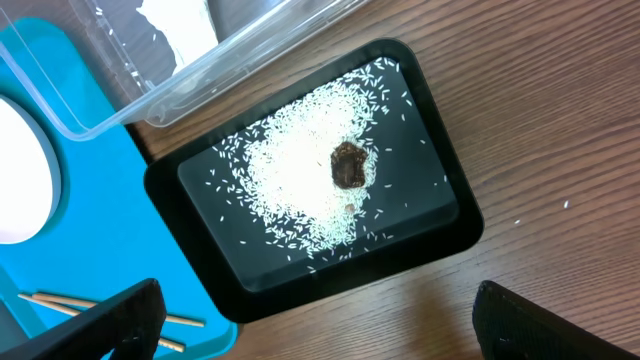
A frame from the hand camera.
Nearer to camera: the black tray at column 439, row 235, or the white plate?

That would be the black tray.

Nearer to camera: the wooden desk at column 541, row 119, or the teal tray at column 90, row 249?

That would be the wooden desk.

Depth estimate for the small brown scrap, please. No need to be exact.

Close to 31 centimetres.

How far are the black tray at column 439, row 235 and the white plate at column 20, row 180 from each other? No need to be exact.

It comes to 48 centimetres.

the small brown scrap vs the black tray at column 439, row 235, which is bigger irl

The black tray, I'd say.

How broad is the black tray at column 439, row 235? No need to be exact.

20 centimetres

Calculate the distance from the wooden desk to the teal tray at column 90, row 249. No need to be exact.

It's about 51 centimetres.

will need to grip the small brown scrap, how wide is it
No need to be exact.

Around 3 centimetres, I'd say.

